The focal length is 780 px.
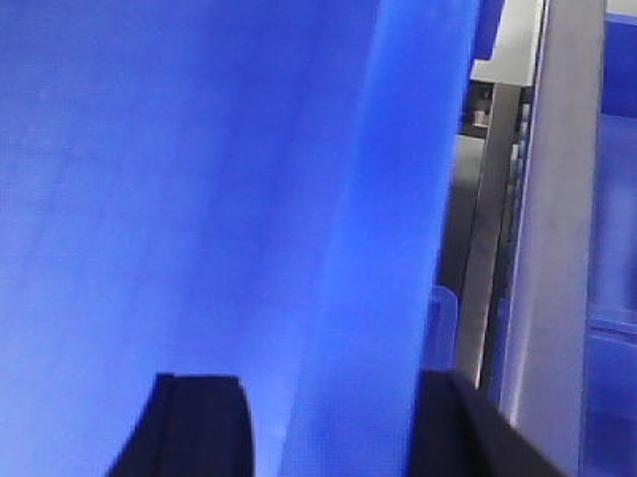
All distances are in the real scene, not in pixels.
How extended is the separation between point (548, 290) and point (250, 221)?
6.37 inches

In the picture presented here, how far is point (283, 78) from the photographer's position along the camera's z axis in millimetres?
304

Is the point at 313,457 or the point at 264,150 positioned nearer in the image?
the point at 313,457

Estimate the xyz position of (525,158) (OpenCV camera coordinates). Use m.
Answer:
(0.109, -0.043, 0.417)

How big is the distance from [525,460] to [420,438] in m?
0.013

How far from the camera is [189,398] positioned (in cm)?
10.3

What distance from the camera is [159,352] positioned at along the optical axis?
0.264 meters

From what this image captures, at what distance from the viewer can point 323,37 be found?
1.017 feet

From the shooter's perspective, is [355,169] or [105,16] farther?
[105,16]

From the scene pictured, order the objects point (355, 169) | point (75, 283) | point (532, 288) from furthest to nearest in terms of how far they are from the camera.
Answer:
point (532, 288), point (75, 283), point (355, 169)

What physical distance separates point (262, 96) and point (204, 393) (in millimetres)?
212

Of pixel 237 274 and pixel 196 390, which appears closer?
pixel 196 390

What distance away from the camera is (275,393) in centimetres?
26.3

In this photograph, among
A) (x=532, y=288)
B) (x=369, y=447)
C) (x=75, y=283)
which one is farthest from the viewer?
(x=532, y=288)

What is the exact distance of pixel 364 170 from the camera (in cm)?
13.6

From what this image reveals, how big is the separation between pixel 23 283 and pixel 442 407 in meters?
0.209

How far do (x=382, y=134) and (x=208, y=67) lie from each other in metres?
0.179

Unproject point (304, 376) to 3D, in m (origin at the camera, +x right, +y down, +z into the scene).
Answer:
(-0.002, 0.019, 0.112)

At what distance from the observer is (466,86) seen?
155mm

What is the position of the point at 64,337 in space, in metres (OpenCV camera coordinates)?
(-0.087, 0.034, 0.269)

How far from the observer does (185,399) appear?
103 mm

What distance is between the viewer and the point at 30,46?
12.36 inches
